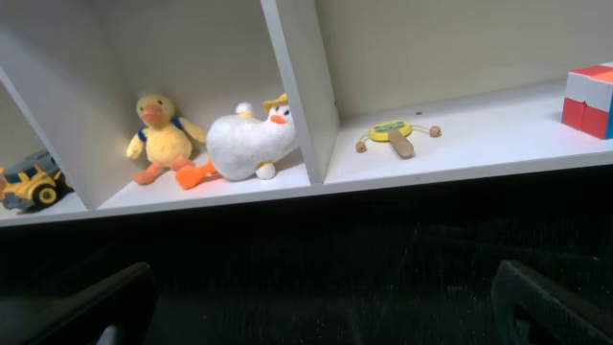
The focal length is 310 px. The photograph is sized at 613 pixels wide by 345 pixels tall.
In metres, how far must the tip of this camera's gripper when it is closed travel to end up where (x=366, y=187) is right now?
0.224

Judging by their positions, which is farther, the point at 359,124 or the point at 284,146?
the point at 359,124

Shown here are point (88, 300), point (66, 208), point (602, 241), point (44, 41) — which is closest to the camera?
point (88, 300)

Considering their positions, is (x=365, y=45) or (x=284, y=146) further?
(x=365, y=45)

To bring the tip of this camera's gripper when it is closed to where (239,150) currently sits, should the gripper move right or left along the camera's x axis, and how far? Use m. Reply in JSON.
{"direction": "left", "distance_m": 0.073}

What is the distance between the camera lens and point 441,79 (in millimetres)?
443

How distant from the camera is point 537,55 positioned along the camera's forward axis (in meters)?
0.409

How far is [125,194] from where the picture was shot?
1.440 feet

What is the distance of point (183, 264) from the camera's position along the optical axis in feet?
1.348

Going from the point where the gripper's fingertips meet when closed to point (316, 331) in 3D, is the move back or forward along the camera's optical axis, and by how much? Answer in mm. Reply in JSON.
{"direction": "forward", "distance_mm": 182}

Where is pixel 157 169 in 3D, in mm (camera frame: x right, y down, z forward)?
(-218, -9, 462)

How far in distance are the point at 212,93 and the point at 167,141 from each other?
0.099 meters

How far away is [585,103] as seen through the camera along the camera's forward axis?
0.921 ft

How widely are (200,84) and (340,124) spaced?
8.66 inches

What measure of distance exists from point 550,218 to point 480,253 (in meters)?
0.091

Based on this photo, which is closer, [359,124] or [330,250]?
[330,250]

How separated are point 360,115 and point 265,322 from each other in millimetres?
322

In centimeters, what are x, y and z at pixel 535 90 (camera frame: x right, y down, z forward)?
(29.9, -11.0, 40.3)

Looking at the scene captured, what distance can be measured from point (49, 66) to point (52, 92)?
0.031 meters

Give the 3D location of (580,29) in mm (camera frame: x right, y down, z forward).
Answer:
(343, -182, 388)

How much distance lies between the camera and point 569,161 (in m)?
0.265

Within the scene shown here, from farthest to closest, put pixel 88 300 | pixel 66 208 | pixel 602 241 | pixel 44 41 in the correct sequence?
1. pixel 66 208
2. pixel 44 41
3. pixel 602 241
4. pixel 88 300

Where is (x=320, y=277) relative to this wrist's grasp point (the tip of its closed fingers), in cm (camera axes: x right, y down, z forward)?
(1.6, 7.4, 23.5)

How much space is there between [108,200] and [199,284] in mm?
184

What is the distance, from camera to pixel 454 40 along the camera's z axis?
41.6cm

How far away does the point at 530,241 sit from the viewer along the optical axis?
30.5 centimetres

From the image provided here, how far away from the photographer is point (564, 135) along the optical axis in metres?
0.293
